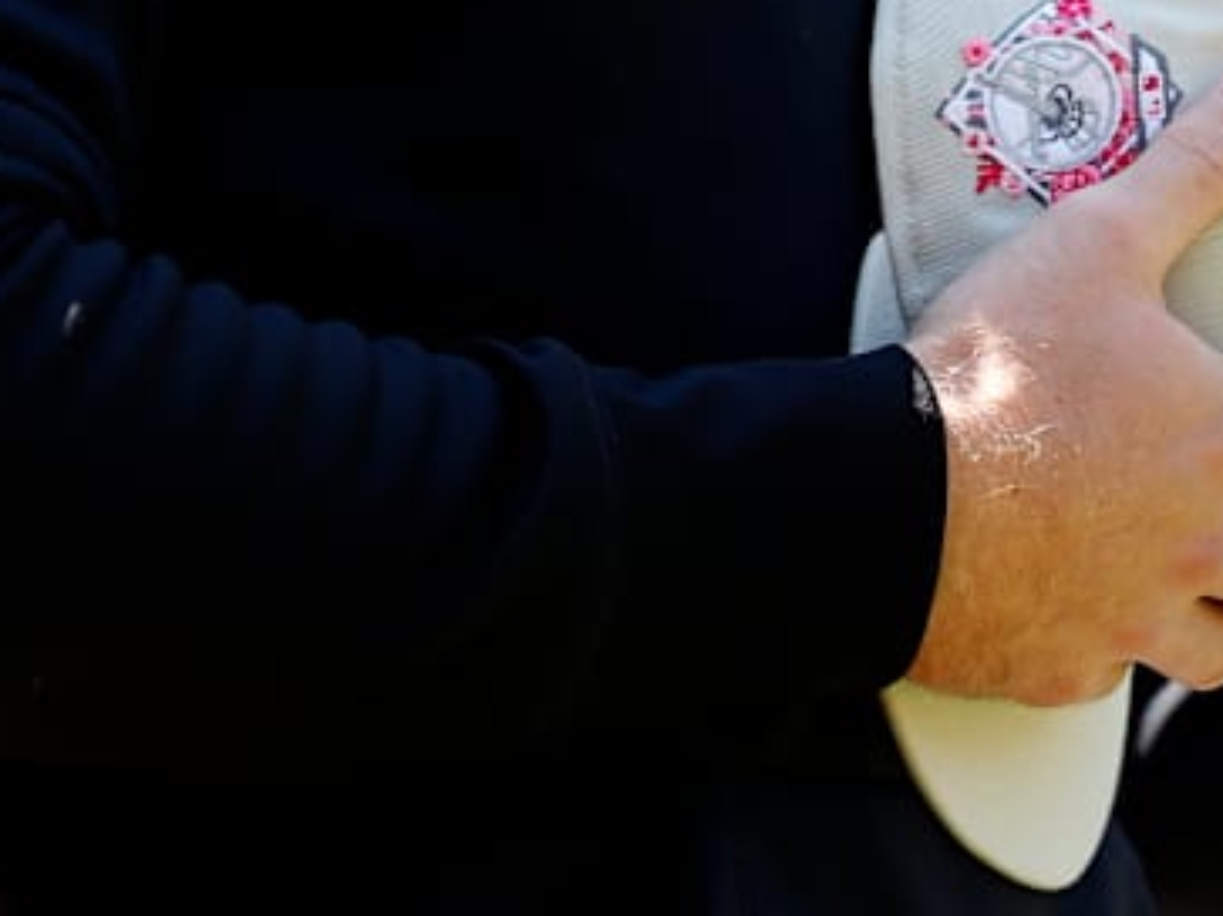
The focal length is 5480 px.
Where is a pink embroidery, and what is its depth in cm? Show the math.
Pixel: (1059, 99)
Opposite edges: (961, 139), (1160, 58)
Apparent size = √((1160 − 961)² + (139 − 58)²) = 215 px
Actual size ≈ 5.1 cm
Distance = focal length × actual size / apparent size = 5480 × 5.1 / 215 = 130.0 cm
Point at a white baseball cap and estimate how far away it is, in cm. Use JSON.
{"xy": [1086, 75], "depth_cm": 130.6}
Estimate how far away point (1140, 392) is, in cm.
125.2
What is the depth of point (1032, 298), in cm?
125.2
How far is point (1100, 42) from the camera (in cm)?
131.0
